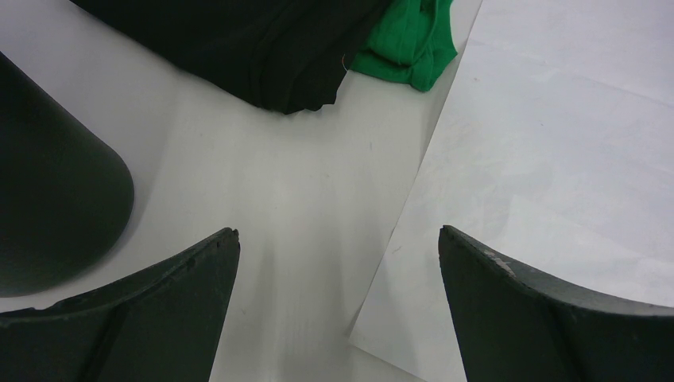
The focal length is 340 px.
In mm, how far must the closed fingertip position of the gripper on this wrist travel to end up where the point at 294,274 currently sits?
55

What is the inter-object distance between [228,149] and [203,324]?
140mm

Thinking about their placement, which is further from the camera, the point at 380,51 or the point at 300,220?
the point at 380,51

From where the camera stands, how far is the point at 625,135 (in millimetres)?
244

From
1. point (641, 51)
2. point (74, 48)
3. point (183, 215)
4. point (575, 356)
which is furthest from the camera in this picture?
point (641, 51)

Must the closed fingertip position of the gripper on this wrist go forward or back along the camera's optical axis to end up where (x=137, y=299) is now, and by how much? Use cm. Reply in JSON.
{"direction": "back", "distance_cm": 7.4}

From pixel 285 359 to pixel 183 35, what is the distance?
0.732ft

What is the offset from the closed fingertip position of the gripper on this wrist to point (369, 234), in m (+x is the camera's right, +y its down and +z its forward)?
(0.018, 0.006, 0.054)

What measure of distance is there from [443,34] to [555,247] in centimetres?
17.9

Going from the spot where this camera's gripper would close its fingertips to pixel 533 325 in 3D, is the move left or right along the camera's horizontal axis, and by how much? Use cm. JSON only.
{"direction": "right", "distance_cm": 4.4}

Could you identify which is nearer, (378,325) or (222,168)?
(378,325)

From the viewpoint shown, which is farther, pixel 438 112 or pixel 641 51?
pixel 641 51

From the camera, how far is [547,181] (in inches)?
8.78

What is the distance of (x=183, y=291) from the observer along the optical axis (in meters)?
0.10

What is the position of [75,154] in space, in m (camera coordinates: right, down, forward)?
(-0.126, -0.017, 0.160)

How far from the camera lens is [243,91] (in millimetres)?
234

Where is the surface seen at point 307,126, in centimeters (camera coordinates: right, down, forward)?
(-2.4, -4.6, 23.8)

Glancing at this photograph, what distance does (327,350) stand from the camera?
17.4 cm

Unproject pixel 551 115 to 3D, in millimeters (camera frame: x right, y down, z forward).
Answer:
(153, -56, 250)

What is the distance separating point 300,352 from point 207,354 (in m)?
0.07

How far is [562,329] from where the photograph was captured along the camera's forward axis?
0.07 meters

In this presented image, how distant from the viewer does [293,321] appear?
7.06 inches

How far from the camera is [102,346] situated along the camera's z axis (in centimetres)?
6.3

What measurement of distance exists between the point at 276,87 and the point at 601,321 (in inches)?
8.00

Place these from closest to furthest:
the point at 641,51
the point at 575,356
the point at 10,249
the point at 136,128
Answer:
the point at 575,356, the point at 10,249, the point at 136,128, the point at 641,51

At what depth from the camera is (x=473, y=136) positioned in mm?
237

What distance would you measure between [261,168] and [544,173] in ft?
0.61
